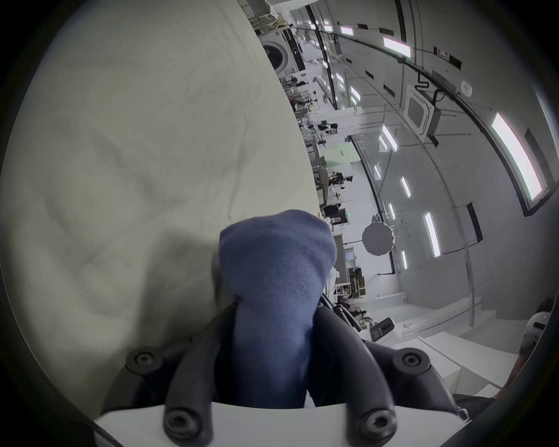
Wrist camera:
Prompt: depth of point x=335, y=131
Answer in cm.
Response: About 659.0 cm from the camera.

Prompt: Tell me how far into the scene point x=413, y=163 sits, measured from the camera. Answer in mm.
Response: Roughly 5708 mm.

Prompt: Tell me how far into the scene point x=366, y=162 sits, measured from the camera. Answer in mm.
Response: Point x=366, y=162 sits about 9955 mm away.

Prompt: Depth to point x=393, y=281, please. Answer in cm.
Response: 792.5 cm, roughly.

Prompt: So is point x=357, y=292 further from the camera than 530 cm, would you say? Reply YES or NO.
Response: YES

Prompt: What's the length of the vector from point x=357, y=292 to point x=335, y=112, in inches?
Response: Estimated: 364.1 in.

